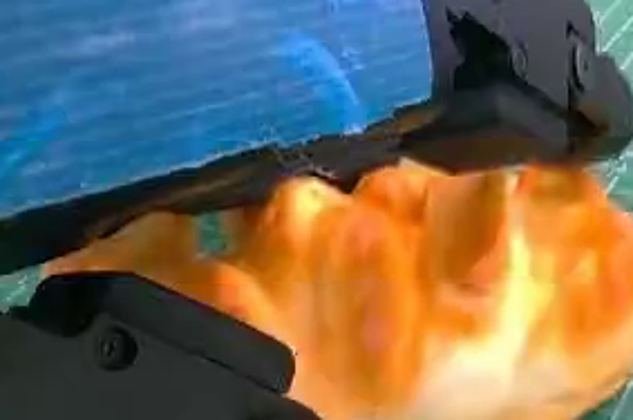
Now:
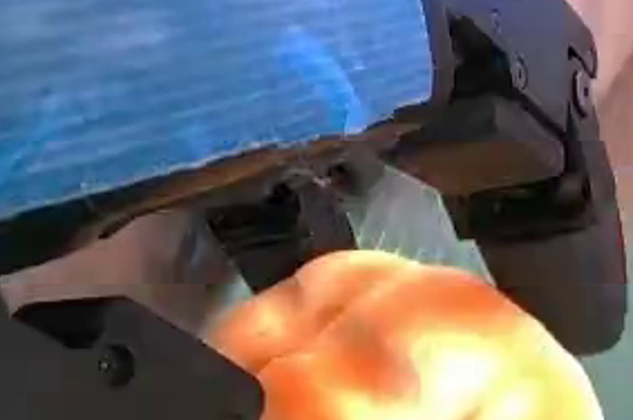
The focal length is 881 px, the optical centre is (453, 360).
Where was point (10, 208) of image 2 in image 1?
on the gripper
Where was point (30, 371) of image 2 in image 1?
on the gripper
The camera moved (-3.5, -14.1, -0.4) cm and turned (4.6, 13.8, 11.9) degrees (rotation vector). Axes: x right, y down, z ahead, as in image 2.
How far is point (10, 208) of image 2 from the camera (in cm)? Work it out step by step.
Same point in image 1: it moves with the camera, so can't triangulate
Depth ≈ 5.5 cm
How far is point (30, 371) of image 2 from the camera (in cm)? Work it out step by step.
Same point in image 1: it moves with the camera, so can't triangulate
Depth ≈ 7.4 cm
